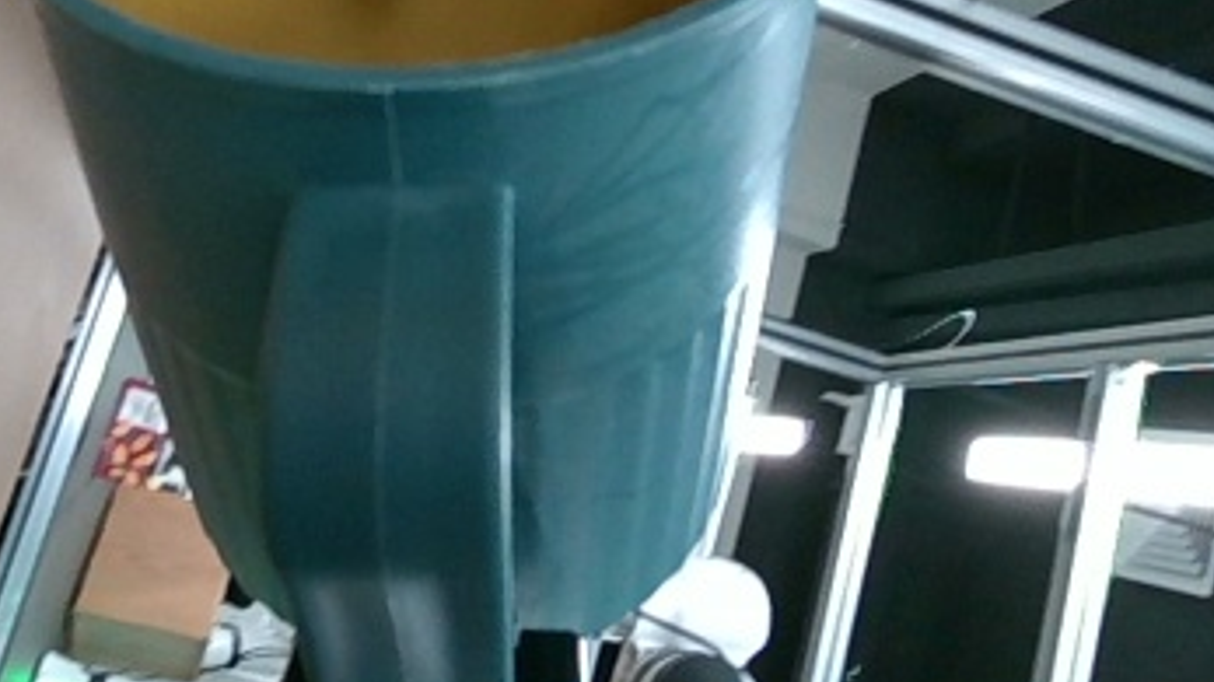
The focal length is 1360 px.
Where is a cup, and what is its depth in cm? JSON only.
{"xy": [435, 138], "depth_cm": 10.4}
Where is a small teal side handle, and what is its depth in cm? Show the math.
Pixel: (390, 295)
Endpoints: (267, 515), (509, 513)
Size in the image = √((509 − 267)² + (515 − 513)²) = 242 px
True size ≈ 1.8 cm
Depth = focal length × true size ÷ size in the image = 1360 × 1.8 ÷ 242 = 10.1 cm
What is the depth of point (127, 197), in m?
0.117
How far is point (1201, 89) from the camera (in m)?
0.850
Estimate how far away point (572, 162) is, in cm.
10.9
